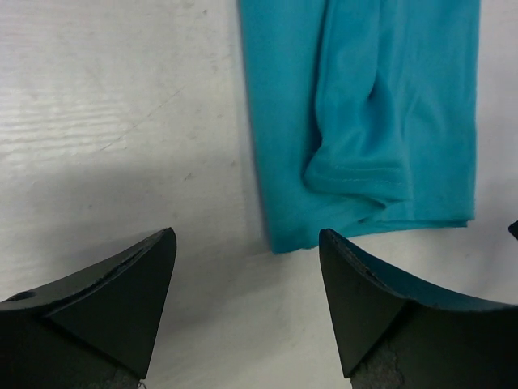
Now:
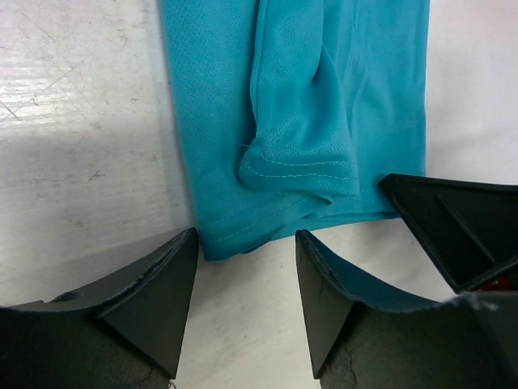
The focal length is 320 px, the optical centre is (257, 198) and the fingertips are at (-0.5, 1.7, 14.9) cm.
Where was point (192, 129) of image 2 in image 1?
[265, 139]
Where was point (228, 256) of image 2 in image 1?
[291, 250]
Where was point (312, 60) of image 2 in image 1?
[368, 80]
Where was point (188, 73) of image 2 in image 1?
[264, 93]
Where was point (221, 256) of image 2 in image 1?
[284, 250]
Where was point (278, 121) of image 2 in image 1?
[340, 133]
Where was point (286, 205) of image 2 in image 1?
[344, 208]
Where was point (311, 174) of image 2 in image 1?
[368, 179]
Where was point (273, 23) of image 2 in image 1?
[336, 50]
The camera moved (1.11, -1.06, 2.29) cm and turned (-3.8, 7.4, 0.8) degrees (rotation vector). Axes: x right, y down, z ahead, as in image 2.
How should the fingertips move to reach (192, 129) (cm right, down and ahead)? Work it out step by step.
In image 1: (265, 139)
Lens distortion: small
With the camera's turn undone = (265, 139) rotated by (3.8, -7.4, -0.8) degrees = (222, 117)
Shift in x = 222 − 192 = 30 px
Pixels from centre = 222 − 257 = -35 px
Depth = (focal length × move right − pixels from centre × move ahead) ÷ shift = (320 × 1.11 − (-35) × 2.29) ÷ 30 = (355.2 − (-80.15)) ÷ 30 = 435.35 ÷ 30 = 14.5 cm
Right of the camera = (x − centre x) × depth ÷ focal length = (192 − 257) × 14.5 ÷ 320 = -2.9 cm
Down from the camera = (y − centre y) × depth ÷ focal length = (129 − 198) × 14.5 ÷ 320 = -3.1 cm
From the fingertips = (right, down, depth) − fingertips = (-2.9, -3.1, 14.5) − (-0.5, 1.7, 14.9) = (-2.4, -4.8, -0.4) cm
Would the fingertips close on that exact spot? no
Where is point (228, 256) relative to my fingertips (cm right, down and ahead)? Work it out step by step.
In image 1: (291, 250)
Lens distortion: small
With the camera's turn undone = (291, 250) rotated by (3.8, -7.4, -0.8) degrees = (250, 228)
Shift in y = 228 − 256 = -28 px
Pixels from centre = 228 − 198 = 30 px
Depth = (focal length × move down − pixels from centre × move ahead) ÷ shift = (320 × (-1.06) − 30 × 2.29) ÷ (-28) = (-339.2 − 68.7) ÷ (-28) = -407.9 ÷ (-28) = 14.6 cm
Right of the camera = (x − centre x) × depth ÷ focal length = (228 − 257) × 14.6 ÷ 320 = -1.3 cm
Down from the camera = (y − centre y) × depth ÷ focal length = (256 − 198) × 14.6 ÷ 320 = 2.6 cm
From the fingertips = (right, down, depth) − fingertips = (-1.3, 2.6, 14.6) − (-0.5, 1.7, 14.9) = (-0.8, 0.9, -0.3) cm
Would the fingertips close on that exact spot? yes
